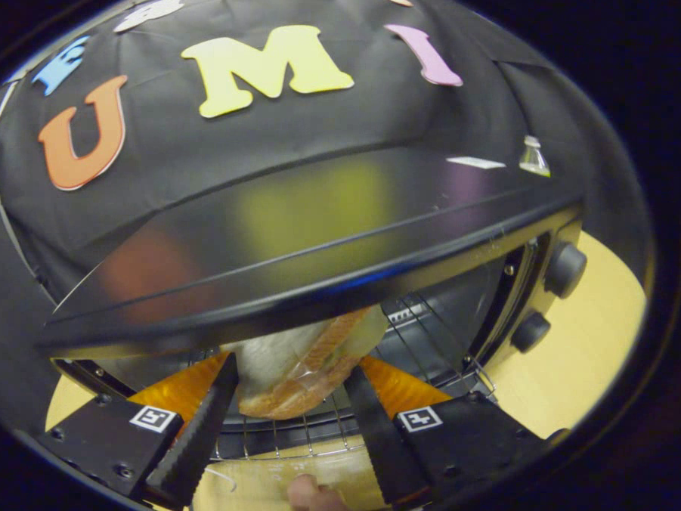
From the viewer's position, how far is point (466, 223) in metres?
0.08

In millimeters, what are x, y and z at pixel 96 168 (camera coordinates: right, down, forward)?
(-531, -248, 316)

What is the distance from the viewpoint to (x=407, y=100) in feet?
1.54

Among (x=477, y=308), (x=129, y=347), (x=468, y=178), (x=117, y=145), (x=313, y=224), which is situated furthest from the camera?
(x=117, y=145)

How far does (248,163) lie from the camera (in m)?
0.44

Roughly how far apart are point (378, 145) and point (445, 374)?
0.50 meters

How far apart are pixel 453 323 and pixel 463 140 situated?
622mm

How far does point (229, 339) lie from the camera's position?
0.208 feet

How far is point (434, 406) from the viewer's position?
0.07m

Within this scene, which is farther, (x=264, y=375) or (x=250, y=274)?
(x=264, y=375)

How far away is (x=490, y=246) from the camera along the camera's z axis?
7.5 centimetres

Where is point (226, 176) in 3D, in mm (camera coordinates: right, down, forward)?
(-219, -185, 433)

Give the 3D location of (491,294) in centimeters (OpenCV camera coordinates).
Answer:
(10.1, 2.7, 14.0)

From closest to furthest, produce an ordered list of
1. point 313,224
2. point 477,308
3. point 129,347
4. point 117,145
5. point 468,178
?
1. point 129,347
2. point 313,224
3. point 468,178
4. point 477,308
5. point 117,145

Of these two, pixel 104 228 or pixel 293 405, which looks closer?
pixel 293 405

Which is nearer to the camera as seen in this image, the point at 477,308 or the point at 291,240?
the point at 291,240

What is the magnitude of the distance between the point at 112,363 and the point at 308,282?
0.13 meters

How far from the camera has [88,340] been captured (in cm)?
5.1

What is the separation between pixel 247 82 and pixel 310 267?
55.2 centimetres

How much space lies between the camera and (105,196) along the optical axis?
1.151 feet

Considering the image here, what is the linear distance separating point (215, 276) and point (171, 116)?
53.2 cm

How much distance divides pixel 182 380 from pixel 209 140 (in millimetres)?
494

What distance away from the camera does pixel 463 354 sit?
0.18 m
